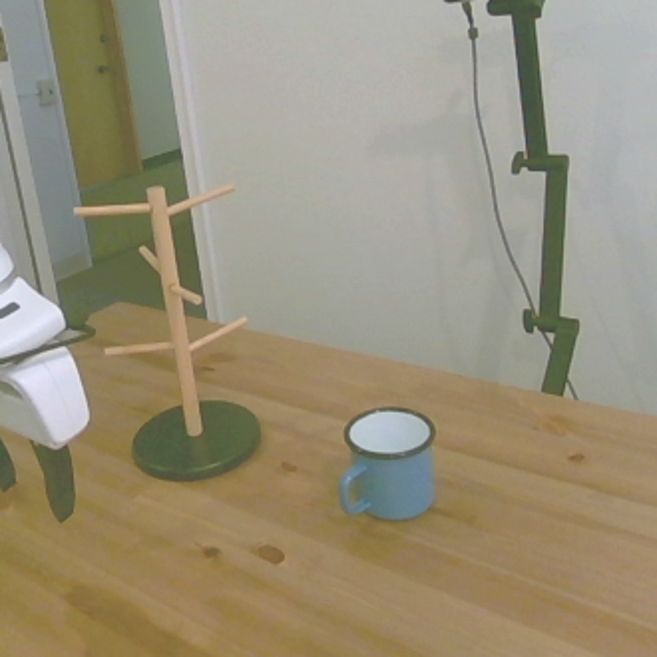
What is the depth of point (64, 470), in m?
0.666
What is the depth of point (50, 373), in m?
0.600
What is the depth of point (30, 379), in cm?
58.9
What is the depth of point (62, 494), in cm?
67.1
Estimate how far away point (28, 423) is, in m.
0.621
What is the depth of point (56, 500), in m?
0.667
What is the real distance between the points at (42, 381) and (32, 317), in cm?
4.9
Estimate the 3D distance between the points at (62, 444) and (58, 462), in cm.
1.6
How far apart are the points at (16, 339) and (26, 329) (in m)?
0.011
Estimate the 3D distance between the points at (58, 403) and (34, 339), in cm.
5.3
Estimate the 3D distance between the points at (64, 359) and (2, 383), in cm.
6.1
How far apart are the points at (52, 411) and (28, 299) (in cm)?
9.0
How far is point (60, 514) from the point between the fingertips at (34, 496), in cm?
4.9
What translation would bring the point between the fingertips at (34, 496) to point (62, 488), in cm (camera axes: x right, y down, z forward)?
3.5, -2.2, -4.3
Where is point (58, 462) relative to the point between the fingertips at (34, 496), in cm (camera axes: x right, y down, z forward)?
3.4, -4.7, -5.4
